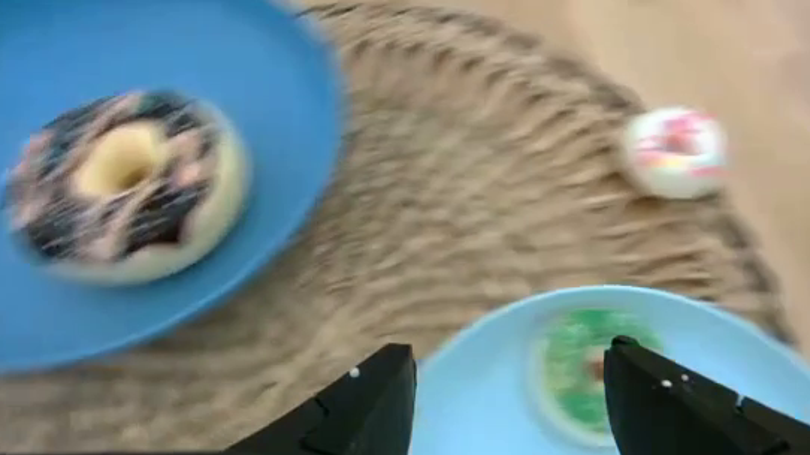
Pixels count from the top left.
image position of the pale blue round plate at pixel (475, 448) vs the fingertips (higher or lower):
Lower.
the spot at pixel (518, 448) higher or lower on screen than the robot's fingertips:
Lower.
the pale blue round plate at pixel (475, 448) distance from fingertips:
7.7 cm.
